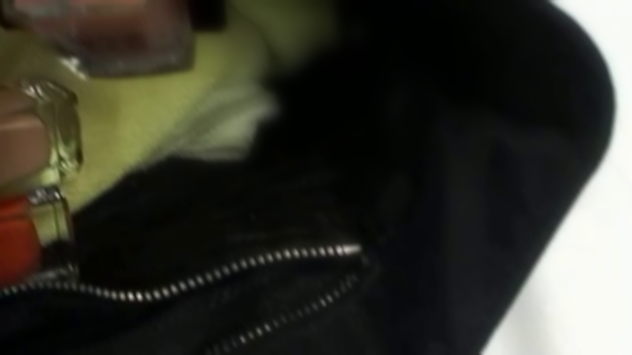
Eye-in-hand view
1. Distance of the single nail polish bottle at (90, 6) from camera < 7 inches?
yes
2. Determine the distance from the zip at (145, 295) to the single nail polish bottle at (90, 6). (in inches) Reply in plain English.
Around 3.2 inches, point to point.
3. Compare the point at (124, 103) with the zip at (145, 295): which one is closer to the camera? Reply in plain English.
The zip at (145, 295), it seems.
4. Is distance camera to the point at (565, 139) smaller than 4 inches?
no
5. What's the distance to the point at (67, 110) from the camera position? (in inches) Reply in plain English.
Its depth is about 9.1 inches.
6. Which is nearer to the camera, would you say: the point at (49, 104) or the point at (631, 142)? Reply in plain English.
I'd say the point at (49, 104).
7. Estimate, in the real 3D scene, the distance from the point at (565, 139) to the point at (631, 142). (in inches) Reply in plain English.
I'd say 8.7 inches.
